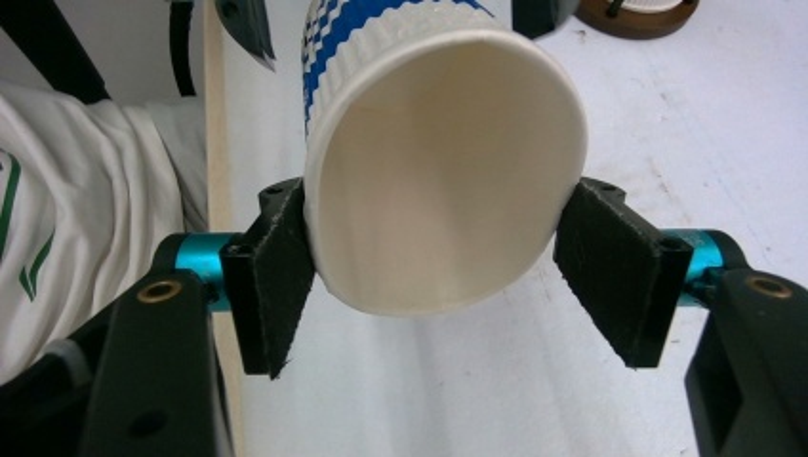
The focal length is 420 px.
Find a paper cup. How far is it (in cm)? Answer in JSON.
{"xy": [444, 195], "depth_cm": 12.3}
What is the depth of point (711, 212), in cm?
24.8
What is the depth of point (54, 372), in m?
0.062
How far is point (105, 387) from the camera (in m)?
0.052
